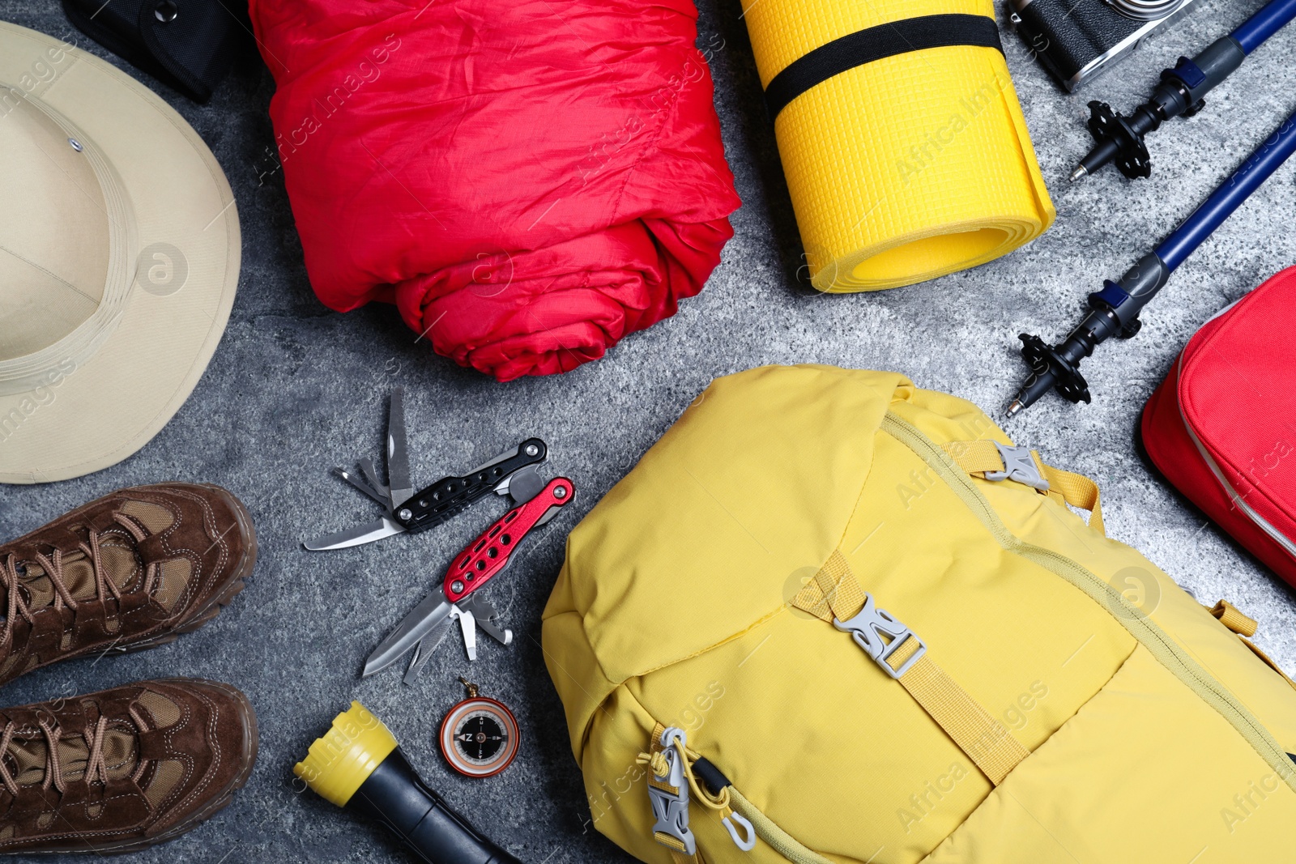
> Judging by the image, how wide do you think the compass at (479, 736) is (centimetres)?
Around 5.1 centimetres
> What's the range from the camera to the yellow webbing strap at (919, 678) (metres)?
Around 0.554 metres
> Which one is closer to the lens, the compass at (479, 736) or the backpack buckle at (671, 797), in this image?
The backpack buckle
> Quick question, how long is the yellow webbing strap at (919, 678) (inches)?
Around 5.4 inches
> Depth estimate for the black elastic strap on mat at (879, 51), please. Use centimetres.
Around 66.2 centimetres
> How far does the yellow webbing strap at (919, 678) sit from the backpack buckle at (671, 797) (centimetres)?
Around 14.2 centimetres
